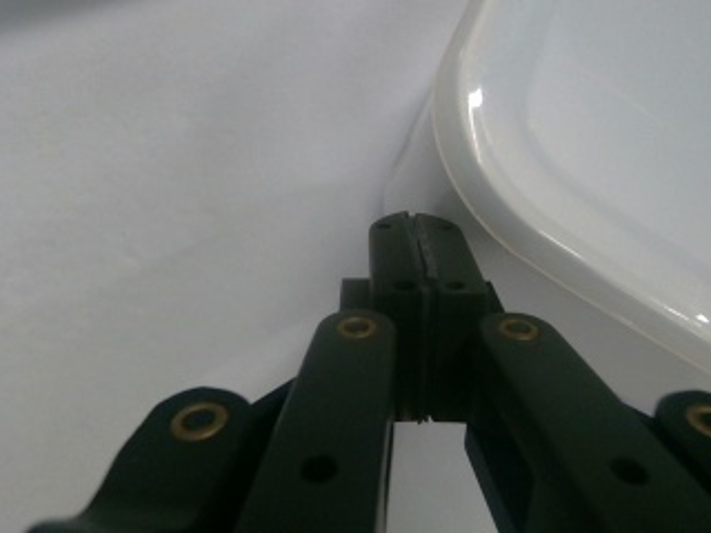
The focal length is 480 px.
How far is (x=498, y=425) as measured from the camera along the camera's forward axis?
0.070m

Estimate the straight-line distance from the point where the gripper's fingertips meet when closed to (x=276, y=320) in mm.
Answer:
41

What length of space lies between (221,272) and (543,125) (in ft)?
0.383

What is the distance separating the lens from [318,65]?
14.8 centimetres

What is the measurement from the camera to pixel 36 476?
0.108 m

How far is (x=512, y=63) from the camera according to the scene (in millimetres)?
162

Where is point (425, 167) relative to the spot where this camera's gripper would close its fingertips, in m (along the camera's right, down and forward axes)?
(0.011, -0.025, 0.036)

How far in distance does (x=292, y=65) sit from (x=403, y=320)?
9.8 cm

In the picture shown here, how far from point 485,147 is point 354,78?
4.6 cm

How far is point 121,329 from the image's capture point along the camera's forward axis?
119 mm

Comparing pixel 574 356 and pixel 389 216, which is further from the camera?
pixel 389 216

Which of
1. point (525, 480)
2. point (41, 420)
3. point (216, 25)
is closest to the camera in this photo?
point (525, 480)

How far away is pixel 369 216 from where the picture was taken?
5.53 inches

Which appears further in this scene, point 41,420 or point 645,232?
point 645,232

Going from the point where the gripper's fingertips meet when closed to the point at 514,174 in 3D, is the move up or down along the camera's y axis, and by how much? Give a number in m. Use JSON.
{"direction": "up", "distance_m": 0.024}

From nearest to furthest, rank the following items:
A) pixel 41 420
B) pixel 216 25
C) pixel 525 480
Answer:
pixel 525 480
pixel 41 420
pixel 216 25

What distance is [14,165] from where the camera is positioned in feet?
0.402

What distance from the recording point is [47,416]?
112 mm

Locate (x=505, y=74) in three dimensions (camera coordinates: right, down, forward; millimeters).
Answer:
(51, -65, 159)

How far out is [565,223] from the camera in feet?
0.493

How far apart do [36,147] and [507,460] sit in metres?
0.130

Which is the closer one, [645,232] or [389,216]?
[389,216]

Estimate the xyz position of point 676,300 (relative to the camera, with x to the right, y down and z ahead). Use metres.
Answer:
(0.105, 0.011, 0.152)

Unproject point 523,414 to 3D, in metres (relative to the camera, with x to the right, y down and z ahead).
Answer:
(0.021, 0.019, 0.060)

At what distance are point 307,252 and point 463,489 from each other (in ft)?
0.253

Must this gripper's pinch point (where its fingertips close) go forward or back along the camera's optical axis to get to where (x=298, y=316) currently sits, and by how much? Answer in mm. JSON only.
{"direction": "forward", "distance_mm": 22}
